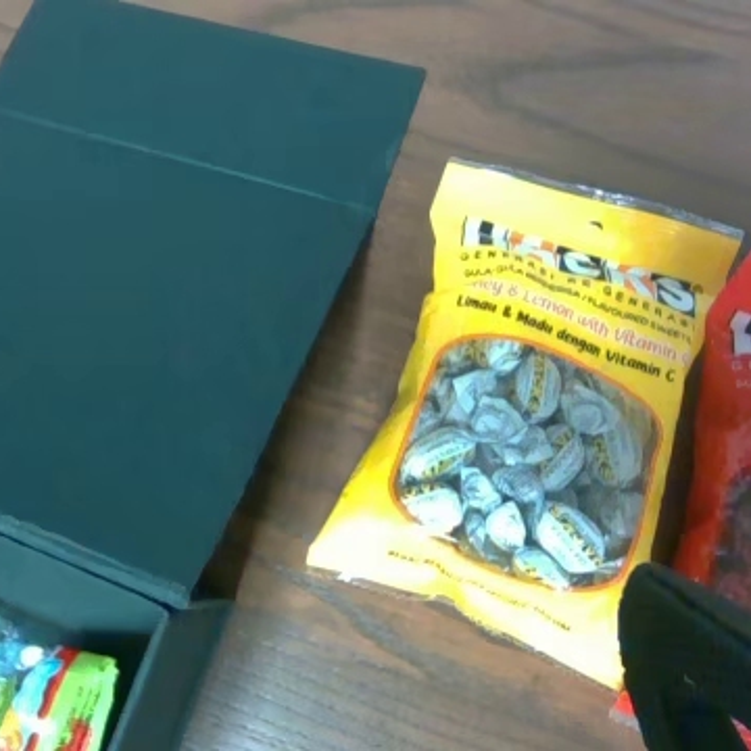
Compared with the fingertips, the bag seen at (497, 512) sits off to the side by 72 mm to the right.
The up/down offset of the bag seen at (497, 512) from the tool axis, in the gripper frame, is 64 mm down.
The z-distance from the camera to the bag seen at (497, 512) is 224 mm.
